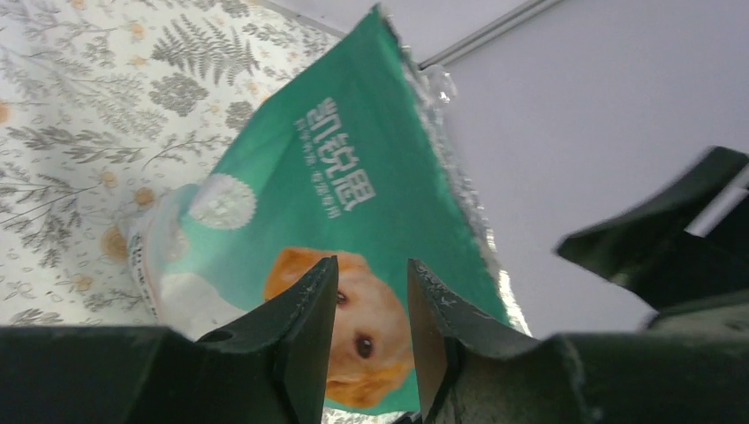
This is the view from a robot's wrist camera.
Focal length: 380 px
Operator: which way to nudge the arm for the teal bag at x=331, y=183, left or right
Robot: Left.
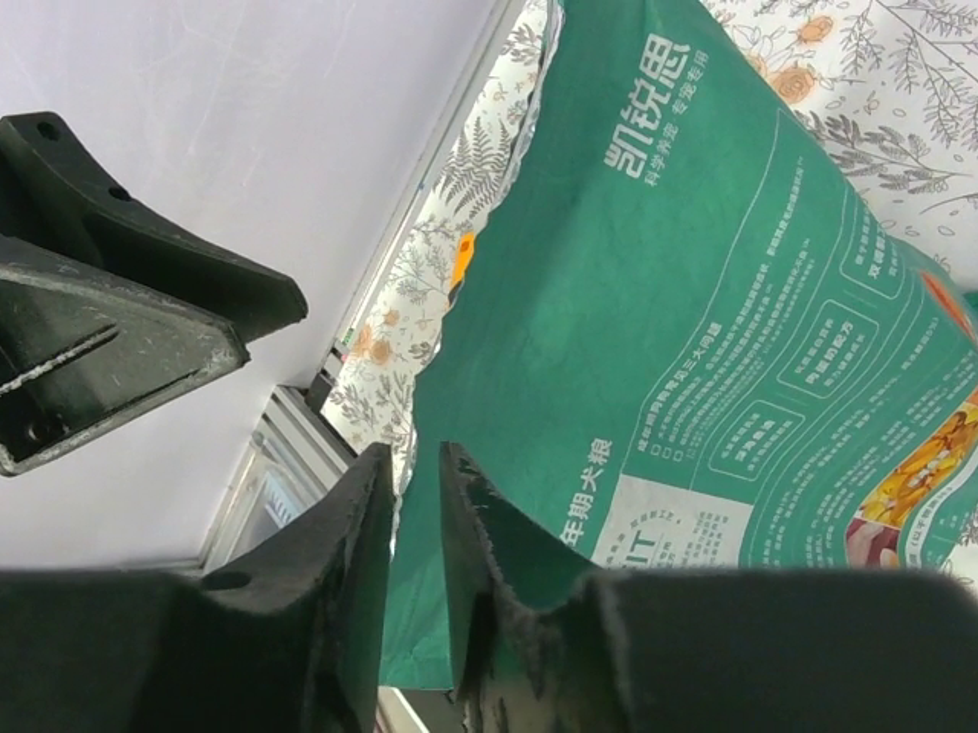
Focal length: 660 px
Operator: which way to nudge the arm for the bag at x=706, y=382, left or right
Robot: Right.
